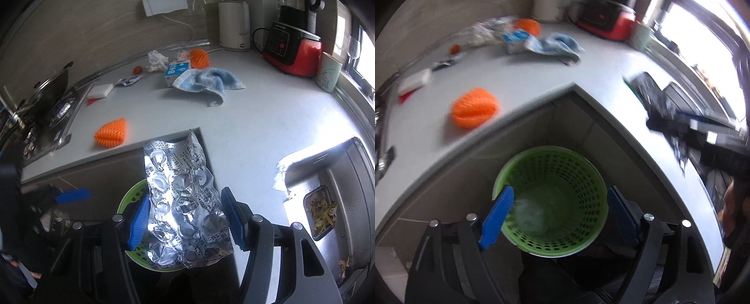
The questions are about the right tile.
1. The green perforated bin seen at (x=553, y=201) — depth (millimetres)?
roughly 513 millimetres
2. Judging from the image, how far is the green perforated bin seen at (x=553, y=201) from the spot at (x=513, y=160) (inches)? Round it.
roughly 10 inches
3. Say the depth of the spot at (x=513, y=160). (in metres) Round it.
roughly 0.32 metres
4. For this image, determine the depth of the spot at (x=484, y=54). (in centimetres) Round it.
roughly 28 centimetres
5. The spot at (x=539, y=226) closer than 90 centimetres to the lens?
yes
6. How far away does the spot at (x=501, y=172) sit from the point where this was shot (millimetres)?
roughly 306 millimetres
